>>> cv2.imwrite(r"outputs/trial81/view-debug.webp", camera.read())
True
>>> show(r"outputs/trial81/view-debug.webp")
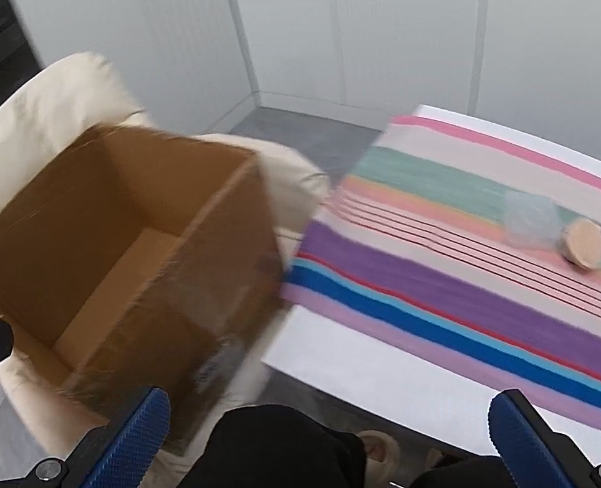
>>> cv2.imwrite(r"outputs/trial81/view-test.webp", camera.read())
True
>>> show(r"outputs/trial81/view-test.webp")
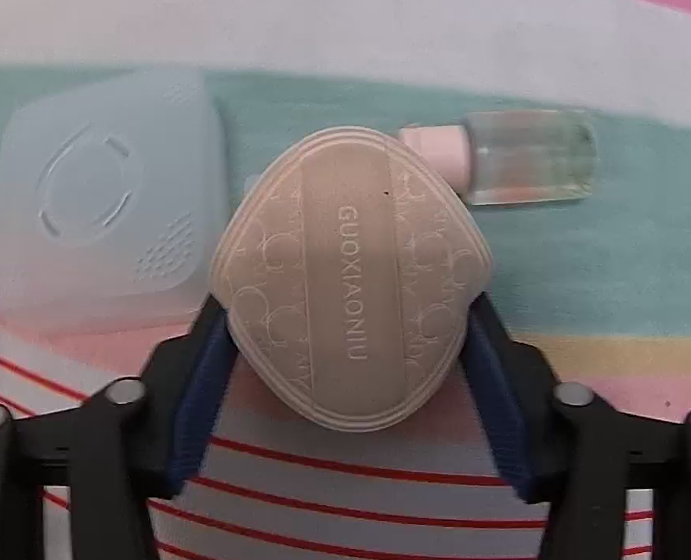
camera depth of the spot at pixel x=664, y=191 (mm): 144
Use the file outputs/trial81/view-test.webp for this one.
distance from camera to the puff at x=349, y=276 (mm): 107
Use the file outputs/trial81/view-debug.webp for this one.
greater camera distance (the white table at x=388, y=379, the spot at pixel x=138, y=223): spot at pixel x=138, y=223
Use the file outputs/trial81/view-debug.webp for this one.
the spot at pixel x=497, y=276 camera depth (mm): 419
